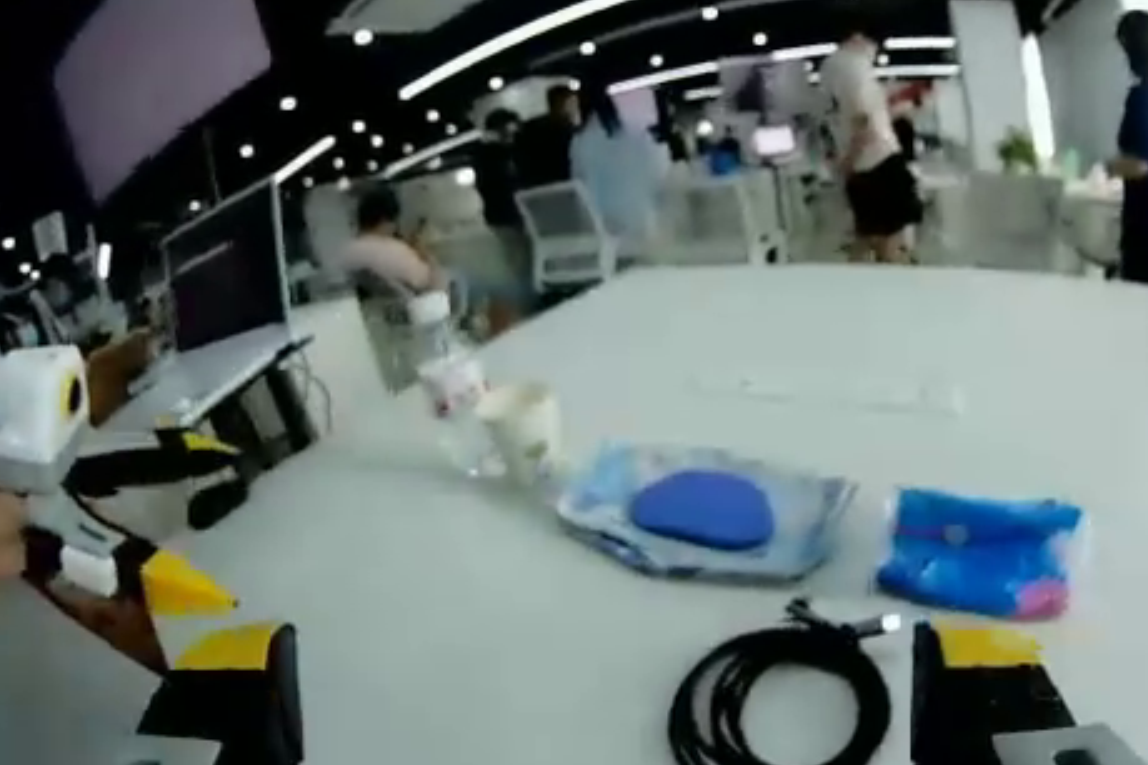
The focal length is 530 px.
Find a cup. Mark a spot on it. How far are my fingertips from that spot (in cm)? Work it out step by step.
Where the fingertips would meet: pixel (644, 617), depth: about 12.8 cm
Cup: pixel (521, 416), depth: about 42.5 cm
Forward = object depth - fingertip depth = 42.5 - 12.8 = 29.7 cm
Right of the fingertips: about -7.5 cm
Down from the fingertips: about -4.3 cm
Distance = sqrt(forward^2 + right^2 + down^2) = sqrt(29.7^2 + (-7.5)^2 + (-4.3)^2) = 30.9 cm
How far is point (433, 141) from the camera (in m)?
4.806
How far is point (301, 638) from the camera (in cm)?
32.4
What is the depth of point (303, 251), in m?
4.530
